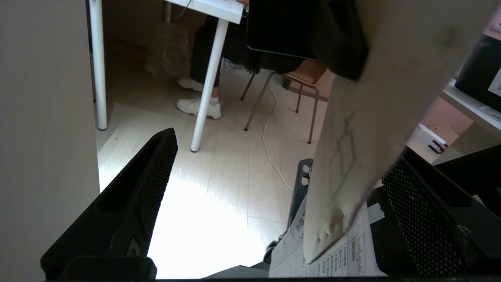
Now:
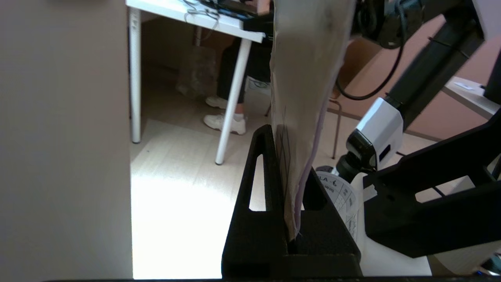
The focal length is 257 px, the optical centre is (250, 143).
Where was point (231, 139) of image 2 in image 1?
[207, 124]
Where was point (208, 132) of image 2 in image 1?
[182, 117]
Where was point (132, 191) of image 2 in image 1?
[101, 183]
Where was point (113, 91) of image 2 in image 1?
[71, 85]
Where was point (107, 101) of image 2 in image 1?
[64, 98]
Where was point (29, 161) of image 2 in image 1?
out of view
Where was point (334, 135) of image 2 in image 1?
[309, 119]
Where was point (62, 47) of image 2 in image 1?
out of view
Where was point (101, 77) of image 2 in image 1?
[53, 69]
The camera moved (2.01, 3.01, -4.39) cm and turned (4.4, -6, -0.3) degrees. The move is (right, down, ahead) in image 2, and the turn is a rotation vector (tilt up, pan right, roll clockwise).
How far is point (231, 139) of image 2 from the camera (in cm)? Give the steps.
Match in image 1: (207, 124)
Lens distortion: small
With the camera's turn undone = (207, 124) rotated by (-4.4, 6, 0.3) degrees = (234, 144)
Shift in y = 144 - 139 = 5 px, too small to triangulate
Depth by eye ~ 162.8 cm
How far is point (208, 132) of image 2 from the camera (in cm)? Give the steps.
Match in image 1: (182, 117)
Lens distortion: small
With the camera's turn undone = (182, 117) rotated by (-4.4, 6, 0.3) degrees = (210, 137)
Shift in y = 137 - 132 = 5 px, too small to triangulate
Depth by eye ~ 162.3 cm
